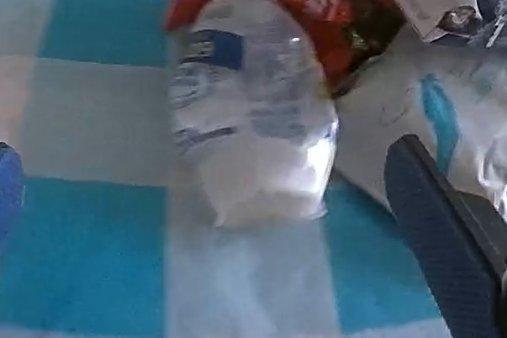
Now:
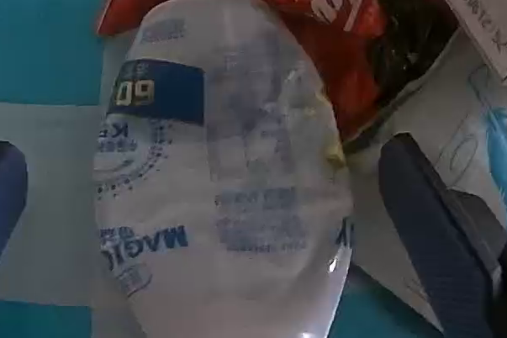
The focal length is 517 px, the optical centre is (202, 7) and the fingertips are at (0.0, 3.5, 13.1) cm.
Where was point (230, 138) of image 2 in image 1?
[258, 79]
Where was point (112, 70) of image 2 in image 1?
[177, 44]
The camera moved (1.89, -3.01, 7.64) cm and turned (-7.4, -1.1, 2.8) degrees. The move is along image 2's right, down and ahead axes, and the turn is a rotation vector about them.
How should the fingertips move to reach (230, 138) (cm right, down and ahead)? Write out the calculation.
Match in image 1: (258, 79)
Lens distortion: small
Without the rotation = (258, 79) rotated by (7.4, 1.1, -2.8) degrees = (269, 9)
Parallax in y = 9 - 138 = -129 px
Pixels from centre = 9 - 7 = 2 px
Depth = (focal length · move down - pixels from centre · move ahead) / parallax = (517 · (-3.01) - 2 · 7.64) / (-129) = (-1556.17 - 15.28) / (-129) = -1571.45 / (-129) = 12.2 cm
Right of the camera = (x - centre x) · depth / focal length = (230 - 202) · 12.2 / 517 = 0.7 cm
Down from the camera = (y - centre y) · depth / focal length = (138 - 7) · 12.2 / 517 = 3.1 cm
From the fingertips = (right, down, depth) - fingertips = (0.7, 3.1, 12.2) - (0.0, 3.5, 13.1) = (0.7, -0.4, -0.9) cm
Between the fingers? yes
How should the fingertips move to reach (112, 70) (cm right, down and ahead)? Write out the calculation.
Match in image 1: (177, 44)
Lens distortion: small
Without the rotation = (177, 44) rotated by (7.4, 1.1, -2.8) degrees = (187, -22)
Parallax in y = -22 - 70 = -92 px
Pixels from centre = -22 - 7 = -29 px
Depth = (focal length · move down - pixels from centre · move ahead) / parallax = (517 · (-3.01) - (-29) · 7.64) / (-92) = (-1556.17 - (-221.56)) / (-92) = -1334.61 / (-92) = 14.5 cm
Right of the camera = (x - centre x) · depth / focal length = (112 - 202) · 14.5 / 517 = -2.5 cm
Down from the camera = (y - centre y) · depth / focal length = (70 - 7) · 14.5 / 517 = 1.8 cm
From the fingertips = (right, down, depth) - fingertips = (-2.5, 1.8, 14.5) - (0.0, 3.5, 13.1) = (-2.5, -1.7, 1.4) cm
Between the fingers? no
